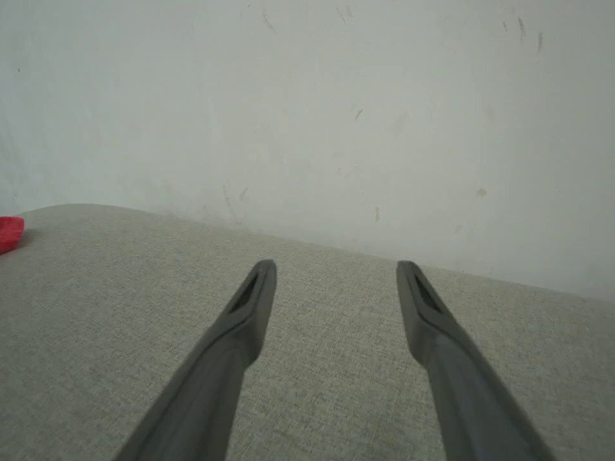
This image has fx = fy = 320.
From where the picture was taken, the pale scuffed wall seen at column 378, row 95 is about 35.5 centimetres away.
Between the spot at pixel column 197, row 187 and the pale scuffed wall seen at column 378, row 95, the distance is 36.3 centimetres.
Checking the spot at pixel column 202, row 63 against the spot at pixel column 197, row 187, the one with less depth is the spot at pixel column 202, row 63.
Going straight from the spot at pixel column 319, row 16 to the spot at pixel column 562, row 229 covers 35.9 centimetres.
